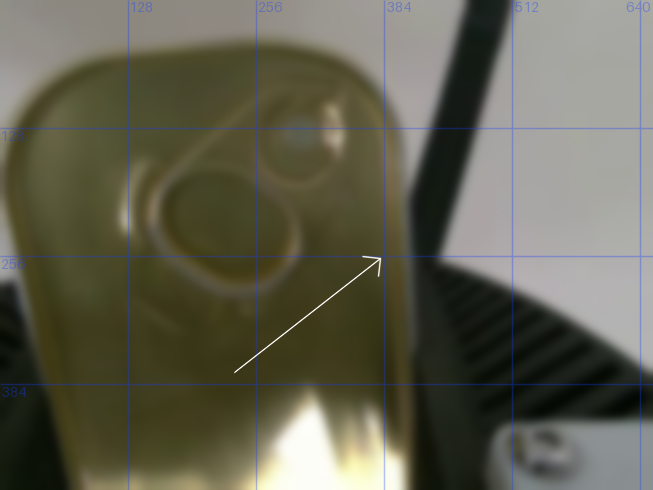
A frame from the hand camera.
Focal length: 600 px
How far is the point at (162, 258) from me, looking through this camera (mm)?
84
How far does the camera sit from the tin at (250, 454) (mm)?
91
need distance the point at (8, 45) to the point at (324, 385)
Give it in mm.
177
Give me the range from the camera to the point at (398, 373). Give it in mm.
92
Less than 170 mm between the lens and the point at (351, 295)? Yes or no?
Yes.
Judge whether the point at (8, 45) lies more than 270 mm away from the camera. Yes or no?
No.
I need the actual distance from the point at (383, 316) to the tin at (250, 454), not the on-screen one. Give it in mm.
29
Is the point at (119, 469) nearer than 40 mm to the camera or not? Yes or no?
No.
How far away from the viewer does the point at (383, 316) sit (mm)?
91
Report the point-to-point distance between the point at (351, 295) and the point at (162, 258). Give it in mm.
28
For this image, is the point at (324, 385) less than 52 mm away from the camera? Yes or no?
No.
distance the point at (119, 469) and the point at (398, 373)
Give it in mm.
44
